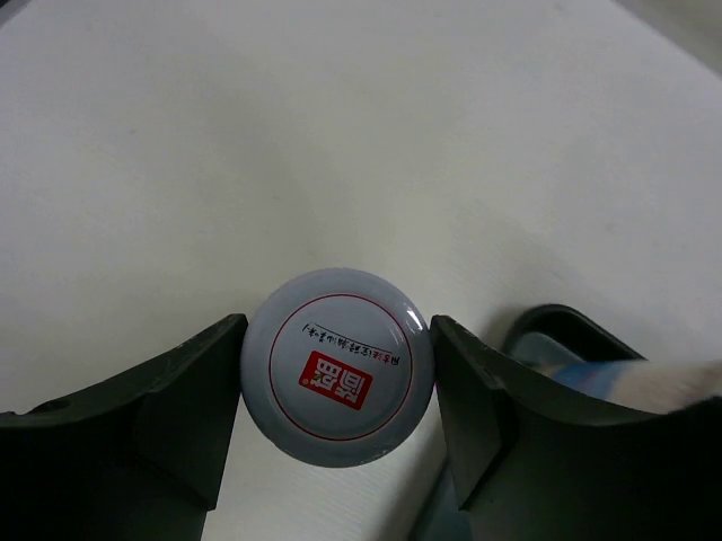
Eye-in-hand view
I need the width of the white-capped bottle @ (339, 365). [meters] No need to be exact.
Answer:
About 0.06 metres.
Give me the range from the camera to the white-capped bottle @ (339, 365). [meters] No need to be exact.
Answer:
About 0.13 metres.
